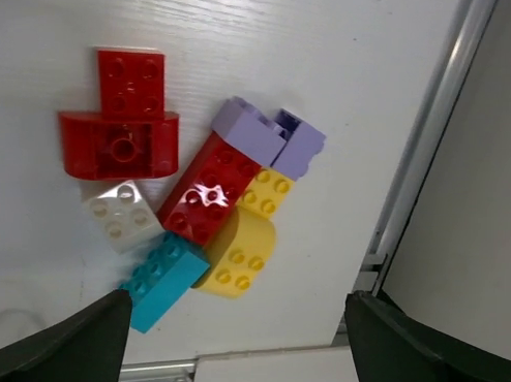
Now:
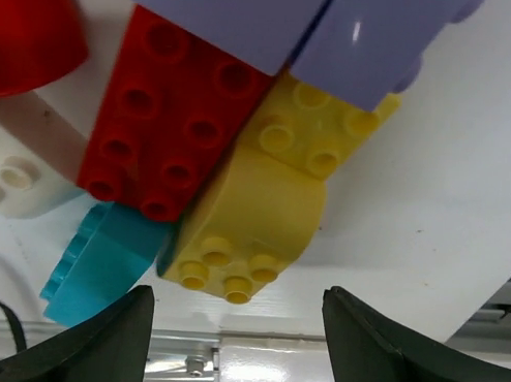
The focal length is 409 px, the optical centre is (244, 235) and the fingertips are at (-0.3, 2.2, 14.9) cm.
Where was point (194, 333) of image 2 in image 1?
[178, 361]
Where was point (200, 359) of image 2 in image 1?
[182, 381]
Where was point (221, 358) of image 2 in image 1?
[196, 377]
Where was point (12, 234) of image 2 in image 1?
[80, 279]
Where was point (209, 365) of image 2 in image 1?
out of view
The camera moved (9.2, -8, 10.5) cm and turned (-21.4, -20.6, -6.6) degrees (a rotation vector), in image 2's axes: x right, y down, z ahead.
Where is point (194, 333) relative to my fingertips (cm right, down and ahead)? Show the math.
Same point in image 1: (178, 361)
Lens distortion: small
Corrected for the turn = (178, 361) rotated by (21.4, 20.6, 6.6) degrees = (323, 204)
Shift in x = 323 - 194 = 129 px
Pixels from centre = 323 - 244 = 79 px
Depth = (focal length · move right - pixels from centre · move ahead) / shift = (409 · 9.2 - 79 · 10.5) / 129 = (3762.8 - 829.5) / 129 = 2933.3 / 129 = 22.7 cm
Right of the camera = (x - centre x) · depth / focal length = (194 - 244) · 22.7 / 409 = -2.8 cm
Down from the camera = (y - centre y) · depth / focal length = (333 - 235) · 22.7 / 409 = 5.4 cm
From the fingertips = (right, down, depth) - fingertips = (-2.8, 5.4, 22.7) - (-0.3, 2.2, 14.9) = (-2.5, 3.2, 7.8) cm
Between the fingers? no
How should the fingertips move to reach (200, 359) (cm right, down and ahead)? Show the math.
Same point in image 1: (182, 381)
Lens distortion: small
Corrected for the turn = (182, 381) rotated by (21.4, 20.6, 6.6) degrees = (325, 222)
Shift in y = 222 - 359 = -137 px
Pixels from centre = 222 - 235 = -13 px
Depth = (focal length · move down - pixels from centre · move ahead) / shift = (409 · (-8) - (-13) · 10.5) / (-137) = (-3272 - (-136.5)) / (-137) = -3135.5 / (-137) = 22.9 cm
Right of the camera = (x - centre x) · depth / focal length = (200 - 244) · 22.9 / 409 = -2.5 cm
Down from the camera = (y - centre y) · depth / focal length = (359 - 235) · 22.9 / 409 = 6.9 cm
From the fingertips = (right, down, depth) - fingertips = (-2.5, 6.9, 22.9) - (-0.3, 2.2, 14.9) = (-2.2, 4.7, 8.0) cm
Between the fingers? no
